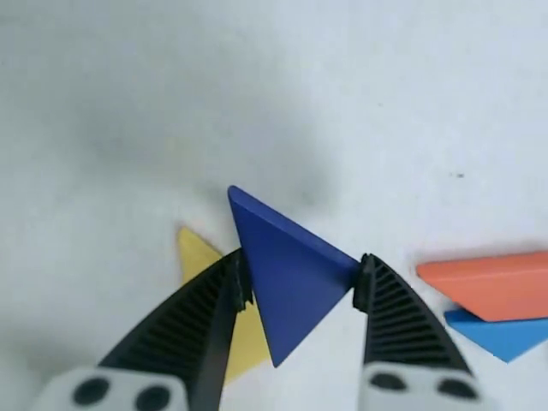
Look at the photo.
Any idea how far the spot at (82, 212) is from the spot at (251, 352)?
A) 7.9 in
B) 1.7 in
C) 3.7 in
C)
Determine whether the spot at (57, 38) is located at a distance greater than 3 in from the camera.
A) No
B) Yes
B)
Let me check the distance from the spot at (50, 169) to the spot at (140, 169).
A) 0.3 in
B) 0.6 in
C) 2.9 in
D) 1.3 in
D)
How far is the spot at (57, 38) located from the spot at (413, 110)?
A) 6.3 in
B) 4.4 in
B)
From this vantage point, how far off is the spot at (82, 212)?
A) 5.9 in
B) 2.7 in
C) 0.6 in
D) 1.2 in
A)
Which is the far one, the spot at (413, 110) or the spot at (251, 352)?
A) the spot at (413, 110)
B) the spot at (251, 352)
B)
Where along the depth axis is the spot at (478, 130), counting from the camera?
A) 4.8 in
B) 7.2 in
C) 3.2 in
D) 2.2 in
A)
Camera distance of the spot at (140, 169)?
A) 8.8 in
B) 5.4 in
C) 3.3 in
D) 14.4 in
B)
